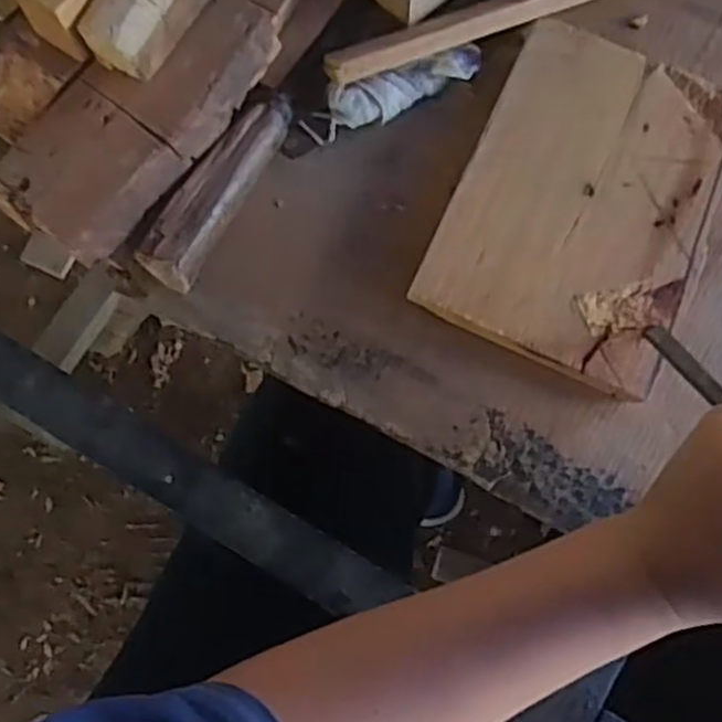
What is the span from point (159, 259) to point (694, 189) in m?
0.296

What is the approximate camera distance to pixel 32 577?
1069mm

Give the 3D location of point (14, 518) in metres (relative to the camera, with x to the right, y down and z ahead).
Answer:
(-0.470, 0.214, 1.083)

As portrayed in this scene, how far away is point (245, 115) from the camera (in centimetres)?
45.2

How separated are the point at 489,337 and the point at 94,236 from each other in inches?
8.27

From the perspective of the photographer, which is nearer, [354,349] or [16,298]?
[354,349]

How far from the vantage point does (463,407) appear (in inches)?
17.12

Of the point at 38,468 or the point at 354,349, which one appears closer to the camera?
the point at 354,349

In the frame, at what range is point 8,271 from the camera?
1.178 m

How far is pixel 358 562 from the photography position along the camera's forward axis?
1.393 ft

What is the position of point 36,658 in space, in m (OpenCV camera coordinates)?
(-0.423, 0.389, 1.032)

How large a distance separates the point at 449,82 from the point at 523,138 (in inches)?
2.43

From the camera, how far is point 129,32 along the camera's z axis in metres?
0.412

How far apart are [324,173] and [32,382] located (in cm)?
20.0

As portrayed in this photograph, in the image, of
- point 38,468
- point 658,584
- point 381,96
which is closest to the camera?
point 658,584

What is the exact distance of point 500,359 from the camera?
44.4 cm

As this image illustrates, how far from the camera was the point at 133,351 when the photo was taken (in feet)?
3.766

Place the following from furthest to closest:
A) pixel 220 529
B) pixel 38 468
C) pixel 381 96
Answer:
pixel 38 468
pixel 381 96
pixel 220 529

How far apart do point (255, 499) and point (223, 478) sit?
0.069 ft

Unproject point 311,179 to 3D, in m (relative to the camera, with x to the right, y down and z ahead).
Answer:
(-0.028, -0.103, 0.473)

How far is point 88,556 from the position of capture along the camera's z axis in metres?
1.088

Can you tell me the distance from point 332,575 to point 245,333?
13.7cm

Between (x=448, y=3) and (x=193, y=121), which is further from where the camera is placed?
(x=448, y=3)
